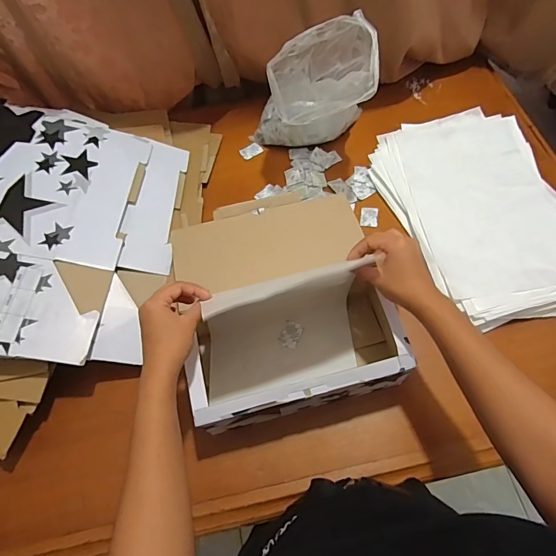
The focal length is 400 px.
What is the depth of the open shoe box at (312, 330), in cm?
58.9
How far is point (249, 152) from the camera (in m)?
0.791
